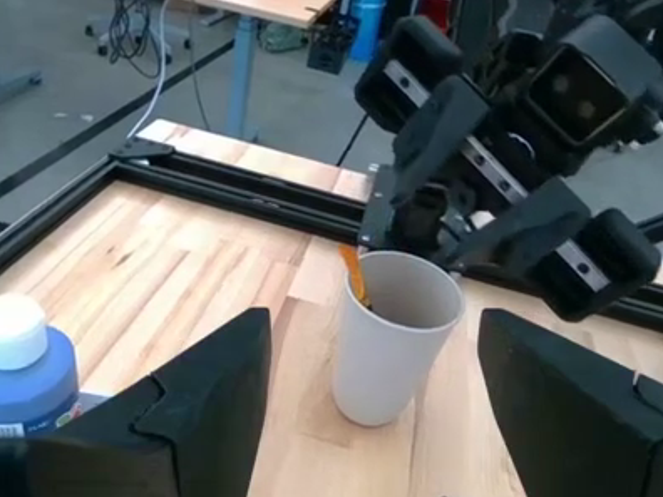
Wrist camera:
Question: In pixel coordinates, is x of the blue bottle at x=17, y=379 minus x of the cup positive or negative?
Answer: negative

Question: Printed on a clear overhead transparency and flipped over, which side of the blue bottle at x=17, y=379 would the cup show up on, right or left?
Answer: left

